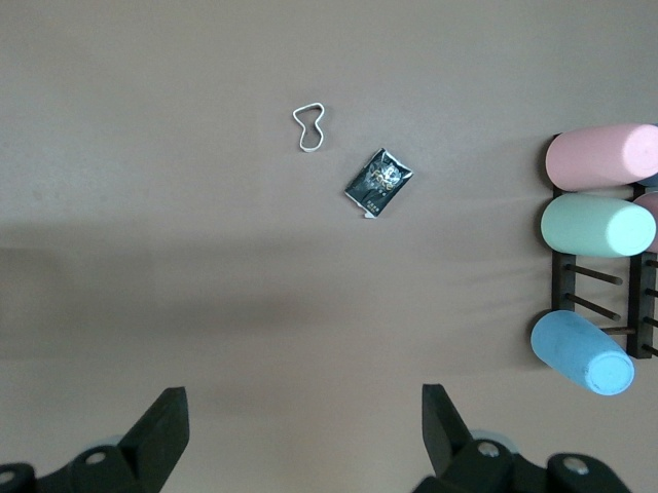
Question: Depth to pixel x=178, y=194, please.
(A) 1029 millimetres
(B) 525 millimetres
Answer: B

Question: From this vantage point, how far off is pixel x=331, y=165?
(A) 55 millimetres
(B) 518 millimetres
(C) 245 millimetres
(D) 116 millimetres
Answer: B

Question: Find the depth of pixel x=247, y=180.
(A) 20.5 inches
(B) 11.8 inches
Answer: A

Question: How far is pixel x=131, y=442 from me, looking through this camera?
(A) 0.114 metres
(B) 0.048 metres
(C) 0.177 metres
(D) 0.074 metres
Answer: A

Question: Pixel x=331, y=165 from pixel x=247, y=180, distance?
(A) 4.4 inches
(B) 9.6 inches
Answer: A

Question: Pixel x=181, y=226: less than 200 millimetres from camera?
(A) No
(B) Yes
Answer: A

